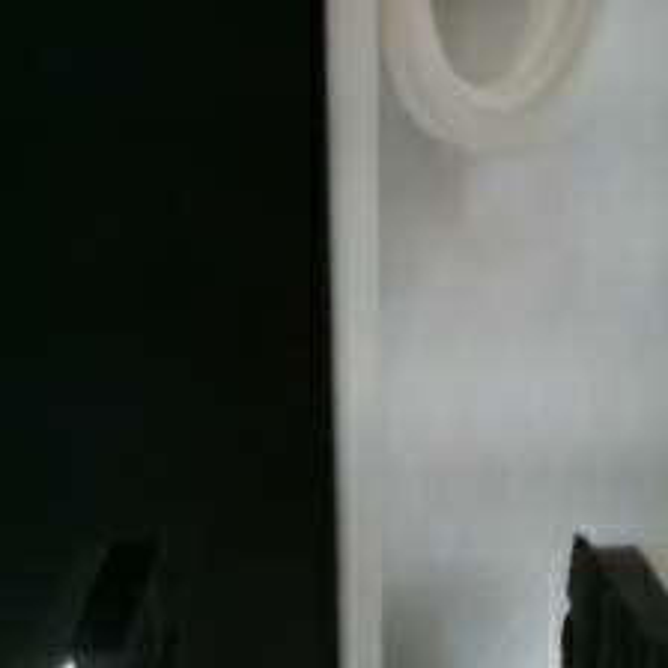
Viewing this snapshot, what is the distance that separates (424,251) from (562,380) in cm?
3.5

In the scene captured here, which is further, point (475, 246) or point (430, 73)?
point (475, 246)

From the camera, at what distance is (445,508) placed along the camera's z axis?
10.6 centimetres

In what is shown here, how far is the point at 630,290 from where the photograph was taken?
100mm

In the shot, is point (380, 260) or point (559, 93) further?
point (380, 260)

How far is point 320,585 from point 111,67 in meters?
0.08

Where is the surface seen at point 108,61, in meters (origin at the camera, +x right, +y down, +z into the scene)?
(-0.044, -0.029, 0.091)

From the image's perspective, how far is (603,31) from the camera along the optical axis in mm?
71

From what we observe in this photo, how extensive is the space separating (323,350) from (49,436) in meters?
0.06

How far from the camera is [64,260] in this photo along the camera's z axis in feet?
0.32

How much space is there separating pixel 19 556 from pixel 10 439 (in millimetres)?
16

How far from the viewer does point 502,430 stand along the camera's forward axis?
0.10 metres

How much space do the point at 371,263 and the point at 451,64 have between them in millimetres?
31

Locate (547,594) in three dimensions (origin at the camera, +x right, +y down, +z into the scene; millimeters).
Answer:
(49, 35, 111)

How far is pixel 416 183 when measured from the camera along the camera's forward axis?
0.312 ft

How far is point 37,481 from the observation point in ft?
0.34

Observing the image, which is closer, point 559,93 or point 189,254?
point 559,93

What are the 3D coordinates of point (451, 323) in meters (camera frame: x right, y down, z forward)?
(0.024, -0.001, 0.100)

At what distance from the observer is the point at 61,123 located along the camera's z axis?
0.09 m

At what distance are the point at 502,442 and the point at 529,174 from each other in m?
0.03

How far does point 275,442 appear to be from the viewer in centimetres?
10.4
